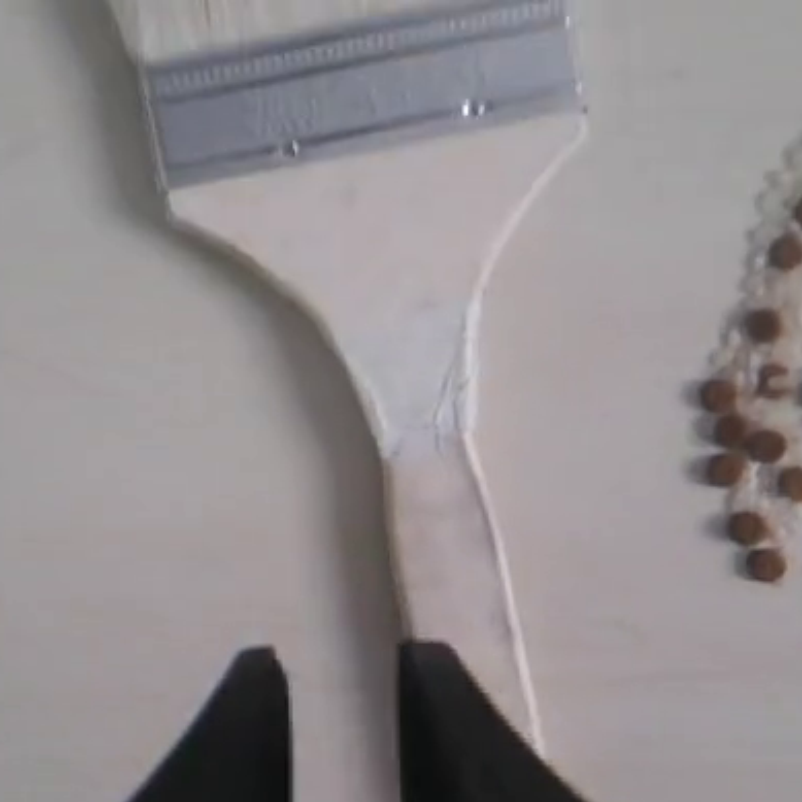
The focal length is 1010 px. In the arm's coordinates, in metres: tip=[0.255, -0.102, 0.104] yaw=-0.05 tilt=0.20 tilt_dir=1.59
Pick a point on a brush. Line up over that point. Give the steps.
Brush: pixel (359, 145)
Where the gripper would land: (344, 507)
Error right in the picture ≈ 0.003 m
Error up in the picture ≈ 0.083 m
Picture right, in the arm's axes = (cos(yaw), sin(yaw)) = (cos(-0.05), sin(-0.05)) = (0.999, -0.050)
Picture up, in the arm's axes = (-sin(yaw), cos(yaw)) = (0.050, 0.999)
Move = error right · picture right + error up · picture up = 0.003 · (0.999, -0.050) + 0.083 · (0.050, 0.999) = (0.007, 0.083) m
Target = tip + move = (0.255, -0.102) + (0.007, 0.083) = (0.262, -0.019) m
Length of the move = √(0.007² + 0.083²) = 0.083 m
Lined up to begin with (within 0.02 m)? 0.083 ≥ 0.02, so no
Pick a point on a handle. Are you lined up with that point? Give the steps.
Handle: pixel (450, 565)
Where the gripper would land: (344, 507)
Error right in the picture ≈ 0.024 m
Error up in the picture ≈ -0.011 m
Picture right, in the arm's axes = (cos(yaw), sin(yaw)) = (cos(-0.05), sin(-0.05)) = (0.999, -0.050)
Picture up, in the arm's axes = (-sin(yaw), cos(yaw)) = (0.050, 0.999)
Move = error right · picture right + error up · picture up = 0.024 · (0.999, -0.050) + (-0.011) · (0.050, 0.999) = (0.023, -0.012) m
Target = tip + move = (0.255, -0.102) + (0.023, -0.012) = (0.278, -0.114) m
Length of the move = √(0.023² + (-0.012)²) = 0.026 m
Lined up (within 0.02 m)? 0.026 ≥ 0.02, so no
